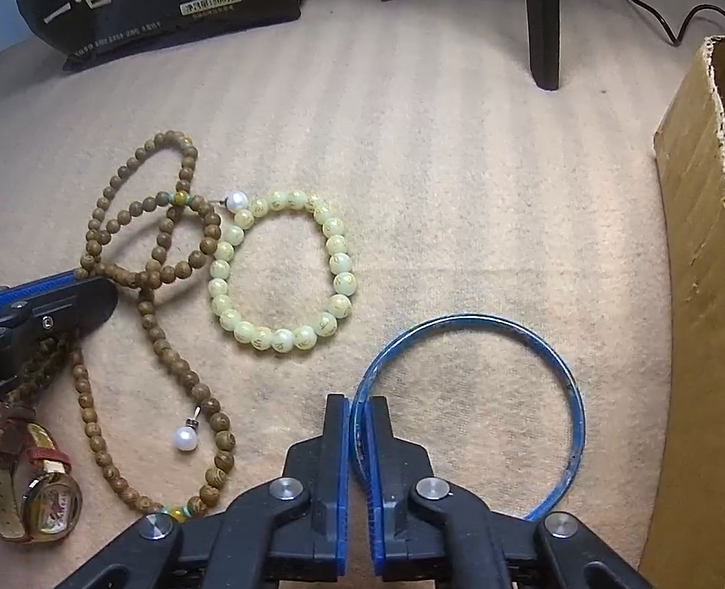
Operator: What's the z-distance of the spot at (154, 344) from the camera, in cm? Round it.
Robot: 15 cm.
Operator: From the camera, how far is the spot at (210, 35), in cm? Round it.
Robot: 23 cm.
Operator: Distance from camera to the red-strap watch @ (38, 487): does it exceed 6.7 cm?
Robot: Yes.
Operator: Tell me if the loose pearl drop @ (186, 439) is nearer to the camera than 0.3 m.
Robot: Yes.
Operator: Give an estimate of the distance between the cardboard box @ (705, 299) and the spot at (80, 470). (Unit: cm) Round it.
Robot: 23 cm.
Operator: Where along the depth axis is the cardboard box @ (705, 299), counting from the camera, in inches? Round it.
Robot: 3 in.
